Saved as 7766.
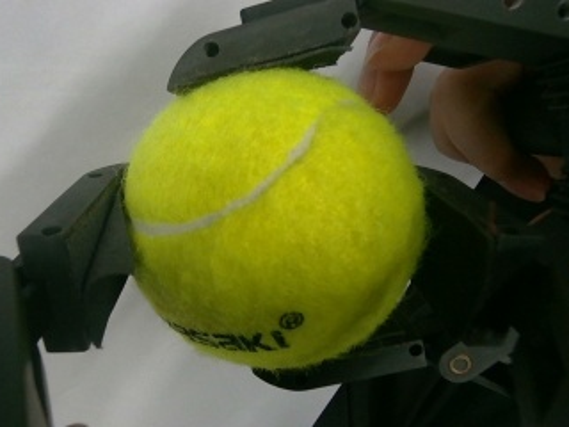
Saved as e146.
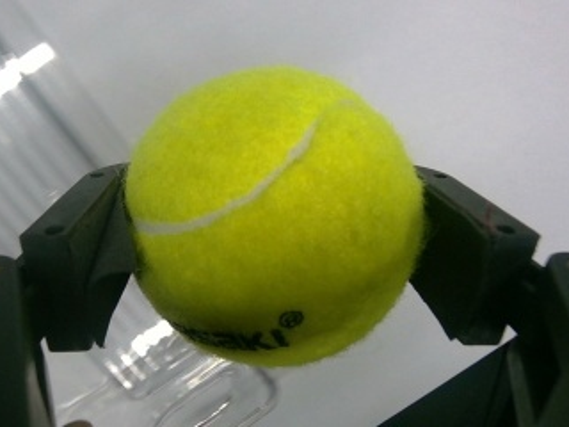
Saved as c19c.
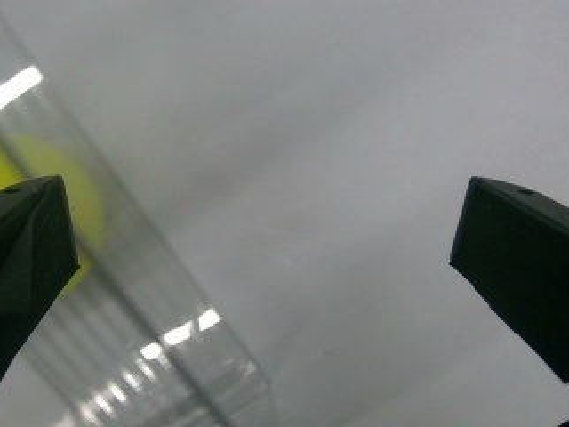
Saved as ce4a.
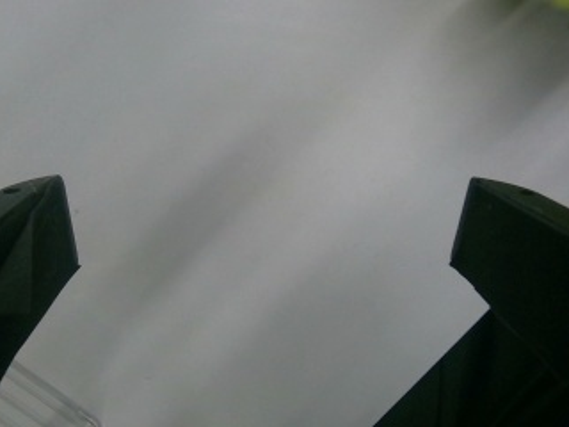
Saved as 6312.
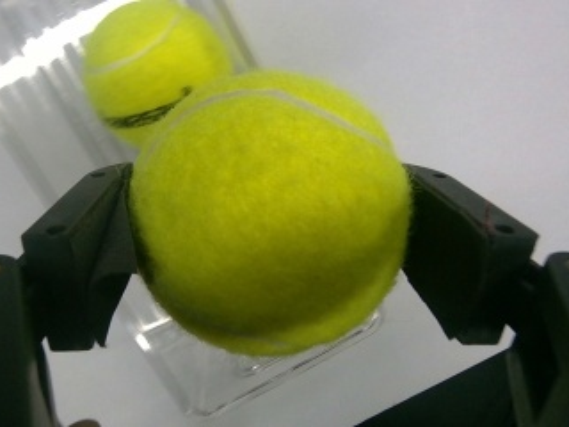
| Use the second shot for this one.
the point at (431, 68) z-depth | 22 centimeters |
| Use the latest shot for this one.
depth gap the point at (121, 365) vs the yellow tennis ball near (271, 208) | 15 centimeters |
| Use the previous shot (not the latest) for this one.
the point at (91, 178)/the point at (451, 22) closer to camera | The point at (91, 178) |
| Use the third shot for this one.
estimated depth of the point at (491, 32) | 19 centimeters |
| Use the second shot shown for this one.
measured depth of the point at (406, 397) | 26 centimeters |
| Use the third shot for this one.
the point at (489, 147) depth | 20 centimeters |
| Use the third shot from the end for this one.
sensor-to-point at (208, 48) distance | 17 centimeters |
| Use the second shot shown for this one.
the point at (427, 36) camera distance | 22 centimeters |
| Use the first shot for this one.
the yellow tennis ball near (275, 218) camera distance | 7 centimeters |
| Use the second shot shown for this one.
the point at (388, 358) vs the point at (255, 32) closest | The point at (255, 32) |
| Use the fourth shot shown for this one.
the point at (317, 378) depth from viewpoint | 21 centimeters |
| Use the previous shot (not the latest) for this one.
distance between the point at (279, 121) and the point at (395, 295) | 11 centimeters |
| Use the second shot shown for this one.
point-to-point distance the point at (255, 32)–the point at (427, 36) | 9 centimeters |
